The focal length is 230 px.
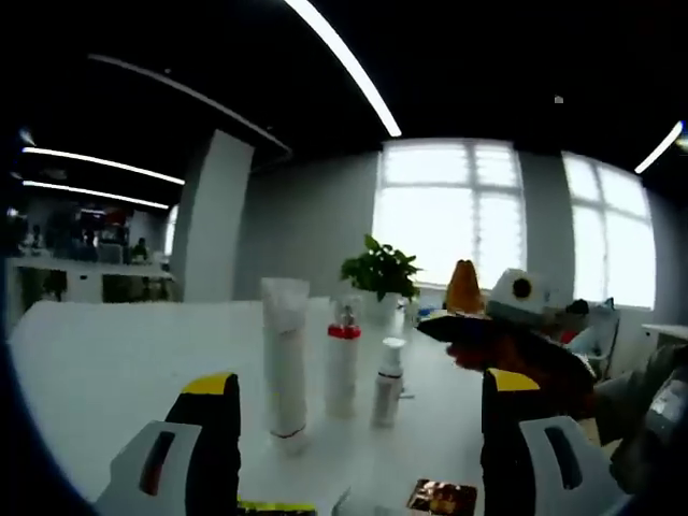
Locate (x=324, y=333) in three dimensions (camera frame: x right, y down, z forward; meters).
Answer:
(-0.096, 0.194, 0.687)

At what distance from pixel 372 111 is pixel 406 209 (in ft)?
4.082

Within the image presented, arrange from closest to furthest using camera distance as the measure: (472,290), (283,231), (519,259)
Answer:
1. (472,290)
2. (519,259)
3. (283,231)

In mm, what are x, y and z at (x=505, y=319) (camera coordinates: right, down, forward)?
(182, 59, 229)

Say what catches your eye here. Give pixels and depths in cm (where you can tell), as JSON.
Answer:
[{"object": "tall white tube", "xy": [286, 360], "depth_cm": 17.8}, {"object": "potted plant", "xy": [380, 269], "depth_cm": 100.4}, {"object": "white worktop", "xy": [118, 355]}, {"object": "small white spray bottle", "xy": [388, 382], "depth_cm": 25.1}, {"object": "red collar", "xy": [344, 332], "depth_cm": 27.6}]

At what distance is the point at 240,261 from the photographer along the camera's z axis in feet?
11.198

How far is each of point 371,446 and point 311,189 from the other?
304.2 cm

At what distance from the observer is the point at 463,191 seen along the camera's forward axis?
84.23 inches

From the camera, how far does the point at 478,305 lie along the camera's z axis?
3.860 ft

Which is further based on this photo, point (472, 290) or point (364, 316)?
point (472, 290)

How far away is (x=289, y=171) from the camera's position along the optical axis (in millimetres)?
3084

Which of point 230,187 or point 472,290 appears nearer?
point 472,290

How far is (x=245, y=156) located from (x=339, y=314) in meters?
3.051

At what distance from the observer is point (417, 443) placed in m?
0.215

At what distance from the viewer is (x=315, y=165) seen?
2885mm

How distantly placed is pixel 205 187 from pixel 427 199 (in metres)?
2.518

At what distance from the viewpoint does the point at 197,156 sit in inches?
82.88

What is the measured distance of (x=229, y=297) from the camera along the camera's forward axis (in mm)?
2583
